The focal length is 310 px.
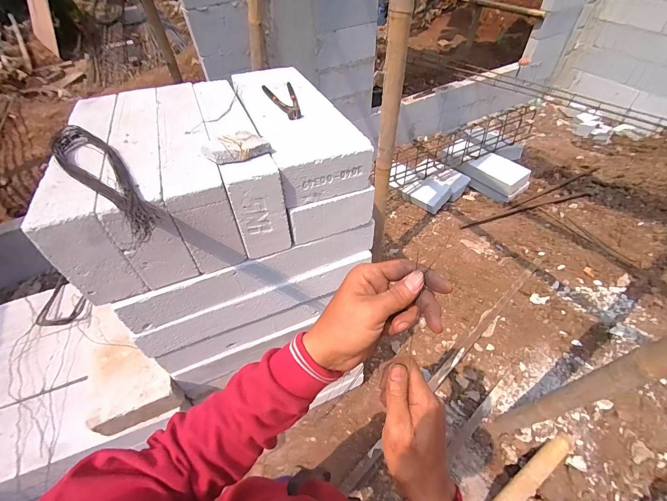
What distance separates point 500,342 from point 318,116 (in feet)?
4.633

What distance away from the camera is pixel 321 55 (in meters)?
1.766

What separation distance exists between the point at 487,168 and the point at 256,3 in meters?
1.636

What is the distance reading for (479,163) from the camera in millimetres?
2088

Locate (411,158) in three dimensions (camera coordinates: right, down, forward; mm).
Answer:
(504, -591, 1984)

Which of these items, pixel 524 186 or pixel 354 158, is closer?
pixel 354 158

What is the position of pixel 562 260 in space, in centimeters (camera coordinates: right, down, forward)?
(122.4, 5.6, 164.2)

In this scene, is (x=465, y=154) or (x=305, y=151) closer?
(x=305, y=151)

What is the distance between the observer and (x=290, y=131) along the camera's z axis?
2.174 feet

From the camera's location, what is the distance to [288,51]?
1.672 metres

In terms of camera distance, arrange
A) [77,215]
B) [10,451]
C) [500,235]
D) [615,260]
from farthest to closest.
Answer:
1. [500,235]
2. [615,260]
3. [10,451]
4. [77,215]

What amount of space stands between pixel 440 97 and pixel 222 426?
272.1 centimetres

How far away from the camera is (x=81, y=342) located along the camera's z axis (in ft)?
3.105

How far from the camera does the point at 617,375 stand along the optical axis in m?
0.790

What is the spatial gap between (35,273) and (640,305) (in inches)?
131.11

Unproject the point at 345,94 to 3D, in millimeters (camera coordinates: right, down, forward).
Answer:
(77, -1024, 2017)

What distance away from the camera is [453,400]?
60.59 inches

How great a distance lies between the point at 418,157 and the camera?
200.7 cm

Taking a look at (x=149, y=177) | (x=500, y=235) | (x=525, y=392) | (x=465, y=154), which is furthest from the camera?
(x=465, y=154)

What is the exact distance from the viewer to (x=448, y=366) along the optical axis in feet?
4.612

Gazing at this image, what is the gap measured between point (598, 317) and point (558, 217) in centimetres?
66.2

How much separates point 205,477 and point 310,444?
1170 millimetres

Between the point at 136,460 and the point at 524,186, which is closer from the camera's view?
the point at 136,460
